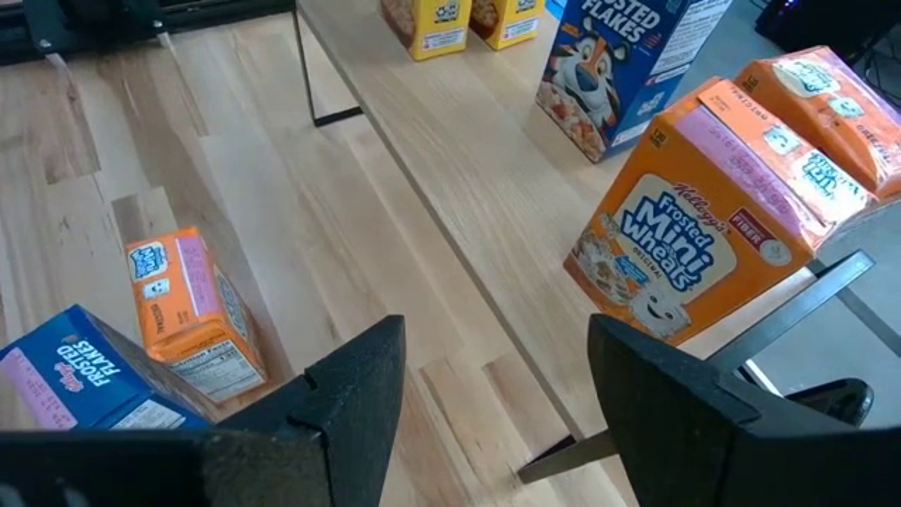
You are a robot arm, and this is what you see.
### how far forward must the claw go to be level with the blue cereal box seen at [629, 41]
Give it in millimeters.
178

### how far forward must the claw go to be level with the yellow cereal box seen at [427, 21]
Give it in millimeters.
256

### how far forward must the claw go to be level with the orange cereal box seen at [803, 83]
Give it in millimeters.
98

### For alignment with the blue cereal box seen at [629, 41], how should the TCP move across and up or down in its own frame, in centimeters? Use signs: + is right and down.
[8.2, -7.7]

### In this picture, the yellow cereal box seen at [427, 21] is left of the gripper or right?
left

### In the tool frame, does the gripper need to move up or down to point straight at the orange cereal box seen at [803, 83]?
up

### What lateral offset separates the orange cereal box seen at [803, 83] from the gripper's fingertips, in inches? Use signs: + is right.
5.0

